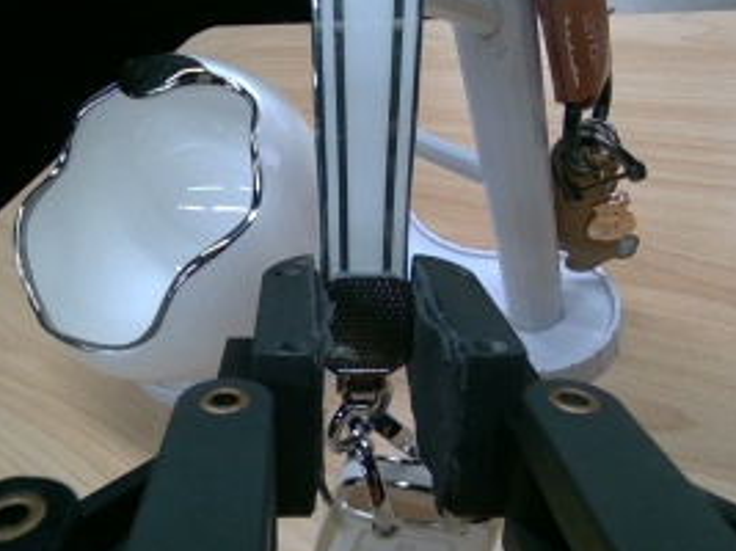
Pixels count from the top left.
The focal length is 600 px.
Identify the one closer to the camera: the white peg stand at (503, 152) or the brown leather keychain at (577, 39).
the brown leather keychain

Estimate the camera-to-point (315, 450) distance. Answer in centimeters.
7.9 centimetres

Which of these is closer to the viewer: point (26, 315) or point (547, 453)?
point (547, 453)

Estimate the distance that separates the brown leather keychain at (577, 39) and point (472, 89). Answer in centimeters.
2.7 centimetres

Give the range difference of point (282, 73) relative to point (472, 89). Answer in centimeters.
28.9 centimetres

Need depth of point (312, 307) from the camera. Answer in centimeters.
8.8 centimetres

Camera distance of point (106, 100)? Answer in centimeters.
24.9 centimetres

